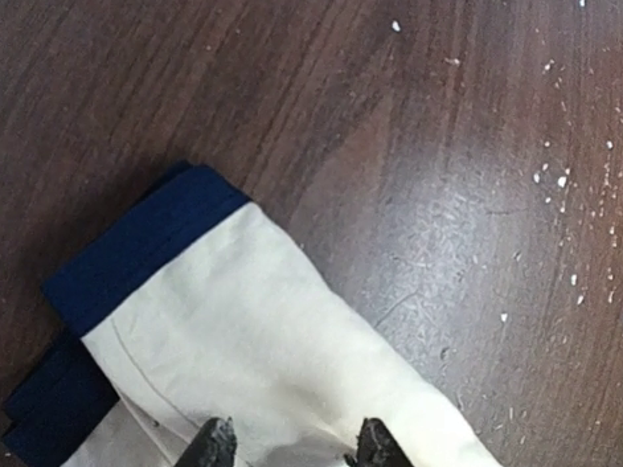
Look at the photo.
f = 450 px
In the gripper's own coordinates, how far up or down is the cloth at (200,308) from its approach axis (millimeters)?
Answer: up: 25
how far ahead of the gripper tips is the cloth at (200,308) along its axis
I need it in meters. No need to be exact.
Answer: 0.02
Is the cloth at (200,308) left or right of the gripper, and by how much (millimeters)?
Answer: left: 22
